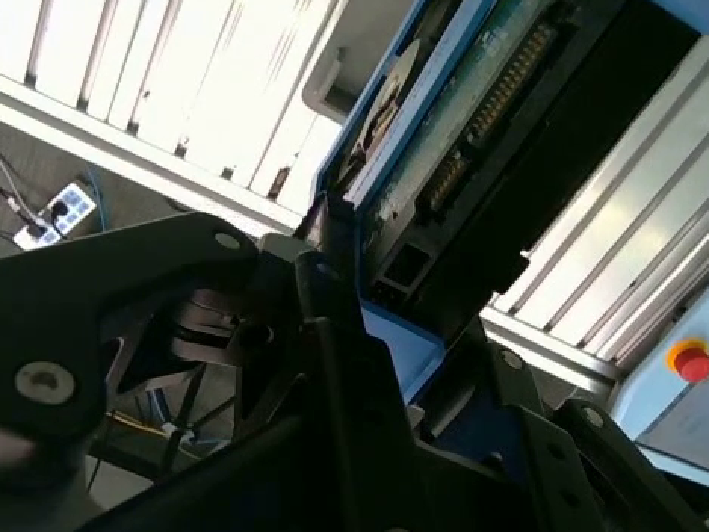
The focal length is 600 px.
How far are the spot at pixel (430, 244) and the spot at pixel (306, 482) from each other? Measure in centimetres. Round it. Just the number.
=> 6
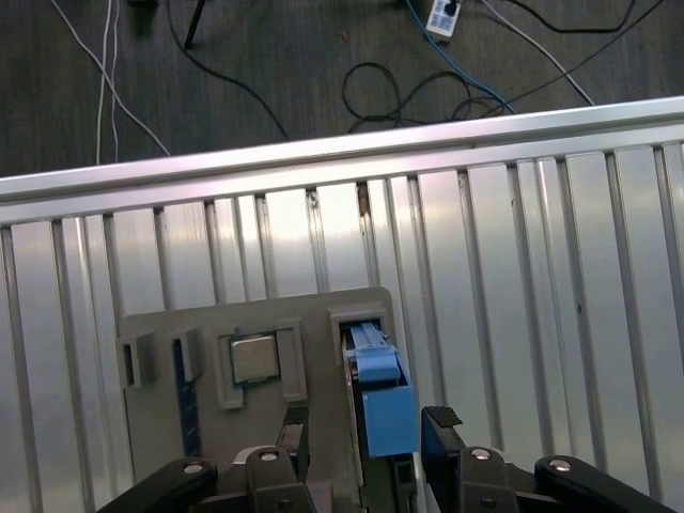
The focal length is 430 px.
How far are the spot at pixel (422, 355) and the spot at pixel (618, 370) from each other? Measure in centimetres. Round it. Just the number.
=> 16
